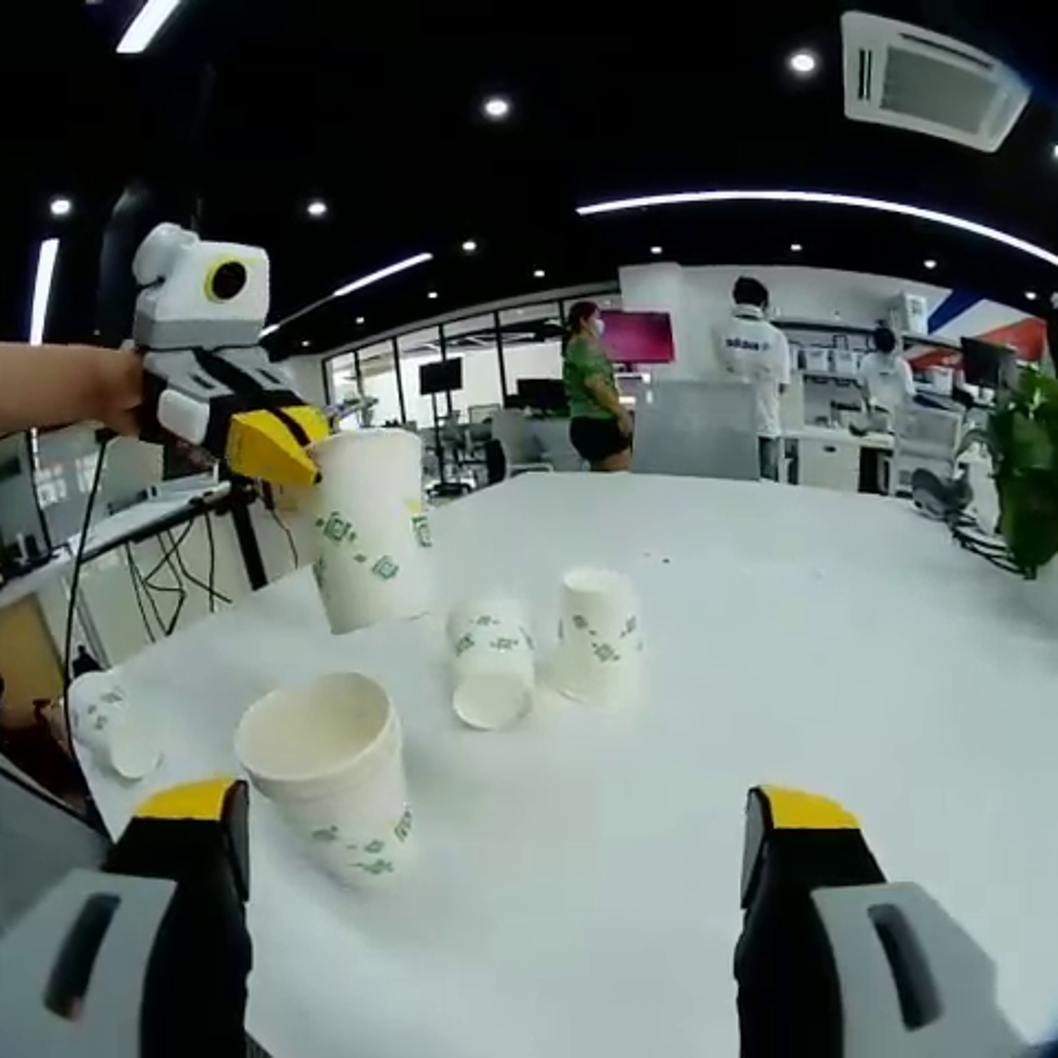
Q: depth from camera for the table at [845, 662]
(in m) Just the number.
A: 0.31
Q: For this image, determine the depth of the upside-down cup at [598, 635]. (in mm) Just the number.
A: 312
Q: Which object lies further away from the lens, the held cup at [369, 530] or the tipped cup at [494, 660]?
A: tipped cup
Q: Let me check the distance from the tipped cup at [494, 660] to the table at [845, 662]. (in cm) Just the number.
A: 30
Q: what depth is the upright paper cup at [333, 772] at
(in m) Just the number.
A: 0.15
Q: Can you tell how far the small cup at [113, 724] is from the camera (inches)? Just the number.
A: 13
